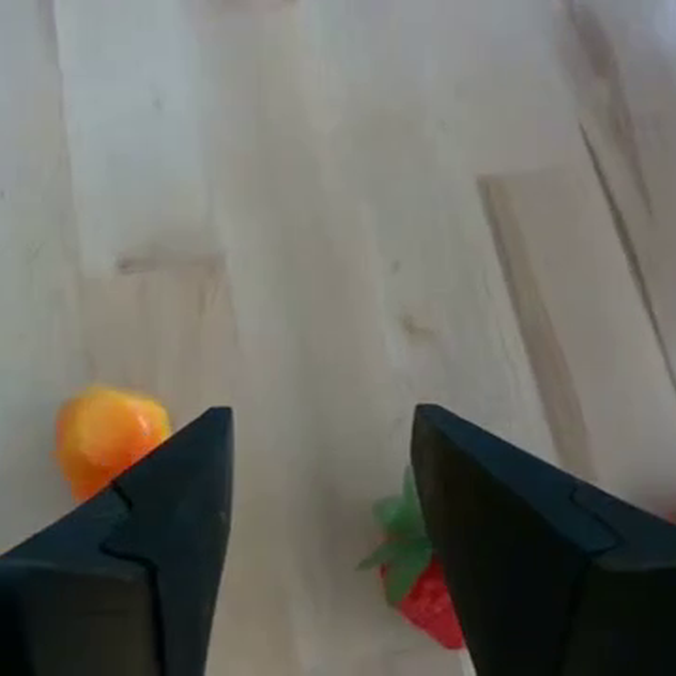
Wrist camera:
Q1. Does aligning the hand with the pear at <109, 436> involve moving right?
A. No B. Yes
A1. A

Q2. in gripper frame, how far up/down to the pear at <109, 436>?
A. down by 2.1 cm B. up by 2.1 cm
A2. A

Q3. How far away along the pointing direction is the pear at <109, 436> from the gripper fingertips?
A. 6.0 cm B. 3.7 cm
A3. B

